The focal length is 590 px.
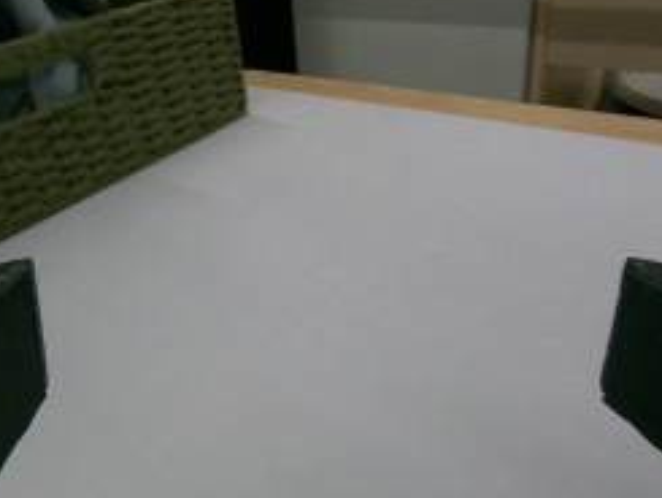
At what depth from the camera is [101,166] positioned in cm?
42.8

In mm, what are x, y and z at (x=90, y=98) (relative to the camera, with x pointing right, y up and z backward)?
(-174, 109, -407)

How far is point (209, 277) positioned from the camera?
0.325 metres

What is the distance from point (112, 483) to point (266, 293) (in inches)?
4.87

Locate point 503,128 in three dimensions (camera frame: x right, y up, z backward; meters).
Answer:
(0.130, 0.092, -0.461)

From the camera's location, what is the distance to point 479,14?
1526 mm

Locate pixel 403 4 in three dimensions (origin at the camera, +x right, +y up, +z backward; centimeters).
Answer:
(19.5, 67.0, -162.2)

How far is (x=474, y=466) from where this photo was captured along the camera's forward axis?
214 millimetres

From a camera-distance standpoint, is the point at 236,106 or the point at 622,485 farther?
the point at 236,106

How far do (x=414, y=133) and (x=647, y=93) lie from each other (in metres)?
1.547

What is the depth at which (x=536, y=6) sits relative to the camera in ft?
4.750

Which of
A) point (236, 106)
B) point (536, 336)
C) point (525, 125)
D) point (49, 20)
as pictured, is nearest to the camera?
point (536, 336)

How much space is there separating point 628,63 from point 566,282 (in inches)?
52.16

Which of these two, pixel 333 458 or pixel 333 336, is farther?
pixel 333 336

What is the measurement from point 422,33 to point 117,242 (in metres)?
1.449

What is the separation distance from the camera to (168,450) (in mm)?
226

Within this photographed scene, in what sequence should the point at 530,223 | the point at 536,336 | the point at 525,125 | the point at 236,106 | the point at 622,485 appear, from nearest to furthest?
the point at 622,485 → the point at 536,336 → the point at 530,223 → the point at 525,125 → the point at 236,106

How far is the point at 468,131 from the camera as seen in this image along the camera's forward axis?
1.520ft

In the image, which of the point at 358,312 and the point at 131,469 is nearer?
the point at 131,469

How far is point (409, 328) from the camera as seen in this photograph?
278 mm

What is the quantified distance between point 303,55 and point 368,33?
0.255 metres

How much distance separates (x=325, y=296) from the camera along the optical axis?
302 millimetres

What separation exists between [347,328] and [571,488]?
11.3 centimetres
